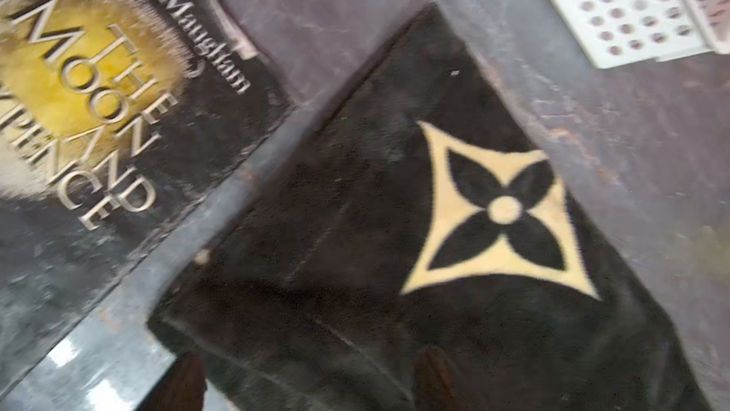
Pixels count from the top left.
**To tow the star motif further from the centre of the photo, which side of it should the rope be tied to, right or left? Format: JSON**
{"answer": "right"}

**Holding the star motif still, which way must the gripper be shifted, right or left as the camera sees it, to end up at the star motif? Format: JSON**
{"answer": "right"}

